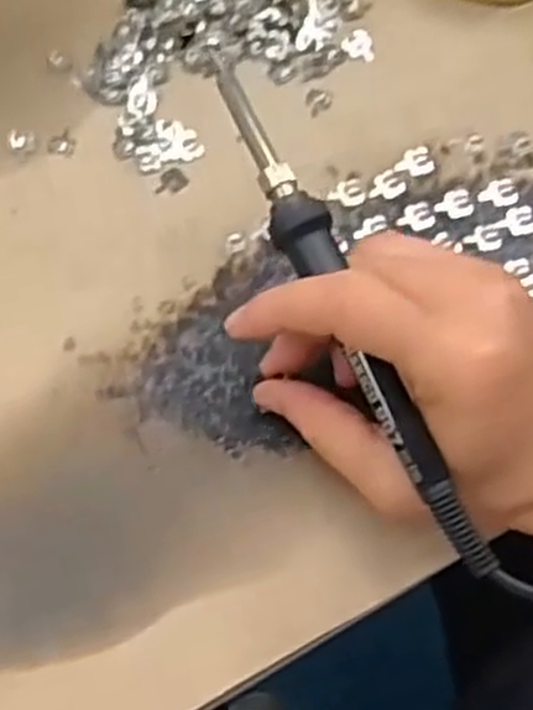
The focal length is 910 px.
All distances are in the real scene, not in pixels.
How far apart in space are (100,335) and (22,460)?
62mm

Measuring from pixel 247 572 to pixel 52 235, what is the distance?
0.17m

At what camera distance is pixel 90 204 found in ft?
1.36

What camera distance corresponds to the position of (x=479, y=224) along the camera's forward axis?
1.361 feet

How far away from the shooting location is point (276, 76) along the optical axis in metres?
0.44

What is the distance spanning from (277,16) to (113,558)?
10.55 inches

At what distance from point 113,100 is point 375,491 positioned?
22.7 centimetres

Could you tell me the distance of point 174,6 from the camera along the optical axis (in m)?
0.45

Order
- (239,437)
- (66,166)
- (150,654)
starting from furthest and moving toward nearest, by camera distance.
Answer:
(66,166) > (239,437) > (150,654)

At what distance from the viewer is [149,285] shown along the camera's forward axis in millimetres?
398

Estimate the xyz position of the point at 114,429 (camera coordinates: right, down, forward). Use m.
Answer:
(-0.063, 0.031, 0.371)

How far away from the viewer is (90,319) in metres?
0.39

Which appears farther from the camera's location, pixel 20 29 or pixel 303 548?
pixel 20 29

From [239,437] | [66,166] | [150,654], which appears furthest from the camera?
[66,166]

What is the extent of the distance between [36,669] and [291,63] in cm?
29.6

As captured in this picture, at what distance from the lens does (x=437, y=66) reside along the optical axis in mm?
446

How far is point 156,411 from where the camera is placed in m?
0.37

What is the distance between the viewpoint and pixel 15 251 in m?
0.40

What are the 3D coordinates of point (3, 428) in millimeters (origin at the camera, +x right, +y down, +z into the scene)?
(-108, 31, 369)

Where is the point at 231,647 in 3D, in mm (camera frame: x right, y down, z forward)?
(-13, 110, 335)

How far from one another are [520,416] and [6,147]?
0.26 m

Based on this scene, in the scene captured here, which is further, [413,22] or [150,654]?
[413,22]

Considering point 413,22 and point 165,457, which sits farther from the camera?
point 413,22
